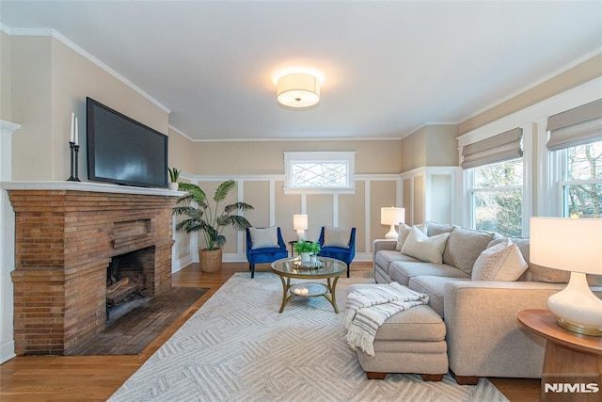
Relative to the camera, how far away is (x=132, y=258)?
11.3ft

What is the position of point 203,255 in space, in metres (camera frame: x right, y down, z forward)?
(-1.70, 0.95, 4.71)

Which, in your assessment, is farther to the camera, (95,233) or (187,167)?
(187,167)

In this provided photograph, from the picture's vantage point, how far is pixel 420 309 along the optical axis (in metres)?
1.94

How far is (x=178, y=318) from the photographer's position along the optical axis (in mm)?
2850

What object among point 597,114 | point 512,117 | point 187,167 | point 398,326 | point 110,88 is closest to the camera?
point 398,326

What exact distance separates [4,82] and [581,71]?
16.2ft

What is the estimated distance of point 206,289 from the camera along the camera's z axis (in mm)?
3799

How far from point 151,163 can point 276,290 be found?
2.28 m

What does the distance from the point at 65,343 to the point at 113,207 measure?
118 centimetres

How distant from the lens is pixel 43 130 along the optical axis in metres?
2.16

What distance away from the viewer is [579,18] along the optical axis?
6.37 feet

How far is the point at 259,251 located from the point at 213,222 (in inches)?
61.5

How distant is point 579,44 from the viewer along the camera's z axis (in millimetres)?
2270

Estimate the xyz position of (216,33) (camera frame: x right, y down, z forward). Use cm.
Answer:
(-65, -130, 209)

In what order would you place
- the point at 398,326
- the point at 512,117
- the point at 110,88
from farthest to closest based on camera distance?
the point at 512,117, the point at 110,88, the point at 398,326

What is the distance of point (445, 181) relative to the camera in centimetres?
444

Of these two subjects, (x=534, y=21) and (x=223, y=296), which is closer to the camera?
(x=534, y=21)

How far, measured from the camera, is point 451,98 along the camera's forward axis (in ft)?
11.2

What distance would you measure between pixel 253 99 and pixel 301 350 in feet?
9.34

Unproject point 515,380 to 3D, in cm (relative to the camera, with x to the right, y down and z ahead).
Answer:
(146, 122, 184)

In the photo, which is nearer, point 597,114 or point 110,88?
point 597,114

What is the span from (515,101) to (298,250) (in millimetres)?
3161
